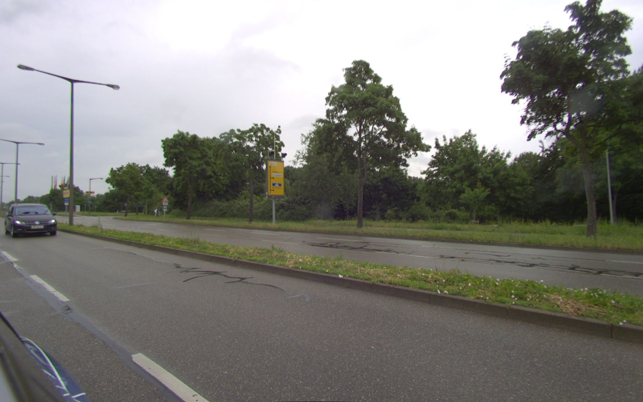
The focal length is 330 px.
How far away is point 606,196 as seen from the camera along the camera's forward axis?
30833 millimetres

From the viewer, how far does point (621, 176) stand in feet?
102

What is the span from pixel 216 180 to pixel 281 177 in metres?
12.4

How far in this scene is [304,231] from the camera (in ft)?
76.9

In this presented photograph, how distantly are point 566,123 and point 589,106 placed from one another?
277cm

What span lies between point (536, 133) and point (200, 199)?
50597 millimetres

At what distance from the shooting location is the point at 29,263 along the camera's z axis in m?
8.98

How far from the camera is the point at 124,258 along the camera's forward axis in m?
9.77

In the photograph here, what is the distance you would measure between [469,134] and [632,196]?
1487cm

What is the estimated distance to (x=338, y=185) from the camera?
34.0 m

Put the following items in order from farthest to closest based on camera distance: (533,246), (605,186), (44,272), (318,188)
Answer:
(318,188)
(605,186)
(533,246)
(44,272)

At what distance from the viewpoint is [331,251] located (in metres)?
11.3

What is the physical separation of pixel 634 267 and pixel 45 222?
25.0 meters

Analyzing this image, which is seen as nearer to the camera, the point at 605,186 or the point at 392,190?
the point at 605,186

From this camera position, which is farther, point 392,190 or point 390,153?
point 392,190

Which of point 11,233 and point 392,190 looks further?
point 392,190

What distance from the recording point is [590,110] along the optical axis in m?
12.9

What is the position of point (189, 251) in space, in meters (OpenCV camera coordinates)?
(-3.75, 1.47, 9.86)

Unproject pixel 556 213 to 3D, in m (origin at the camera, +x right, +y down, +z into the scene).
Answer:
(25.69, 1.45, 35.74)

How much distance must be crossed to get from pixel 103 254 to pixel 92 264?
193 cm

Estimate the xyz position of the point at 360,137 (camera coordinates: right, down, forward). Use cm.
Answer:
(280, -389, 2150)

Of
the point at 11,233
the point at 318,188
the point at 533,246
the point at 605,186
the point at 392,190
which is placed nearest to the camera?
the point at 533,246

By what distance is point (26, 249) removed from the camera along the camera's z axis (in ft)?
39.8
